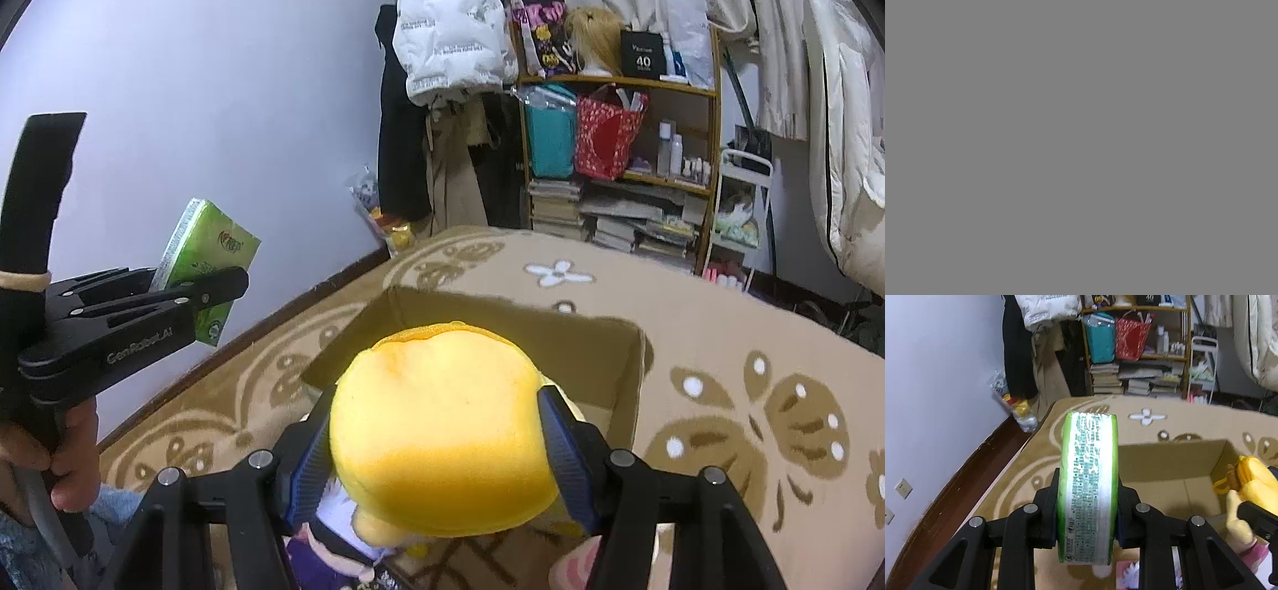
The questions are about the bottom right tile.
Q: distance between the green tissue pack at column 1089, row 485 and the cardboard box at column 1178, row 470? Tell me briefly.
313 millimeters or so.
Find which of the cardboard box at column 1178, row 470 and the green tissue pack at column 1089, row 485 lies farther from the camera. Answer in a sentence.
The farther one is the cardboard box.
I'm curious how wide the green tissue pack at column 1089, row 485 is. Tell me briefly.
The green tissue pack at column 1089, row 485: about 26 millimeters.
